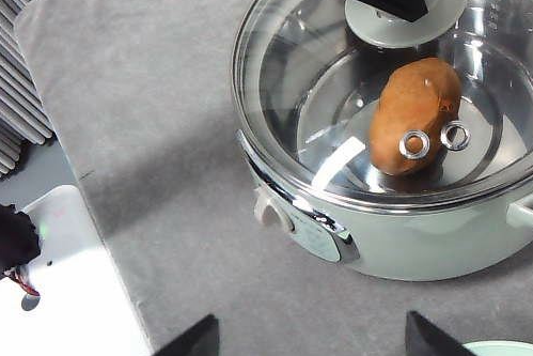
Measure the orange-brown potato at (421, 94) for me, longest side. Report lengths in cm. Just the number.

8.9

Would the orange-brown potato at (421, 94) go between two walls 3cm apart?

Nope.

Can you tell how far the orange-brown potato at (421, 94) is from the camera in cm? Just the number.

33.1

